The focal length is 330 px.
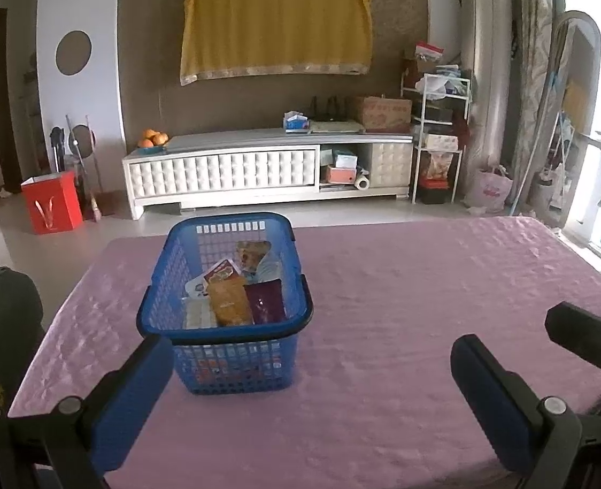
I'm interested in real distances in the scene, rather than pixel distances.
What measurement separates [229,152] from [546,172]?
7.729 ft

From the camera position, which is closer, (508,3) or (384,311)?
(384,311)

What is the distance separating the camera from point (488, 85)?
1.64m

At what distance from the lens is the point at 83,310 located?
483mm

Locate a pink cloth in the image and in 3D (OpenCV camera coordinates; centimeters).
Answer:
(413,335), at (16.4, 13.3, 44.7)

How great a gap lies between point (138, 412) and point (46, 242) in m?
2.17

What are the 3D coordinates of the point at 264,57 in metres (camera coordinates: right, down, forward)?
(-0.220, -1.113, 1.722)

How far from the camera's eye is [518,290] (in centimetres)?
51.3

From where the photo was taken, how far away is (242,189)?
1.84m

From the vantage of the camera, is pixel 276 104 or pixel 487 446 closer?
pixel 487 446

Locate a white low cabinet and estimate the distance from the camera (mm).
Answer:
[263,169], 1802 mm

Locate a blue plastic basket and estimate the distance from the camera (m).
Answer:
[225,340], 0.285 m

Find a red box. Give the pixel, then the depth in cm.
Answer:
(52,204), 158.2 cm

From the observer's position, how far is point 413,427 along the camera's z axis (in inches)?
12.37

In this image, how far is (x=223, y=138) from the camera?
1.83 m

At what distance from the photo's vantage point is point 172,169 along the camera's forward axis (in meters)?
1.72

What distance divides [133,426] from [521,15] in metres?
2.51

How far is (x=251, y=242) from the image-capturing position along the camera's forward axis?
516 mm

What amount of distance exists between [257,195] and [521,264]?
1.50 meters

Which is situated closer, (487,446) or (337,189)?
(487,446)

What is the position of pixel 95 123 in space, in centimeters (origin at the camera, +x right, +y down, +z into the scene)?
(-137.5, -79.9, 177.1)
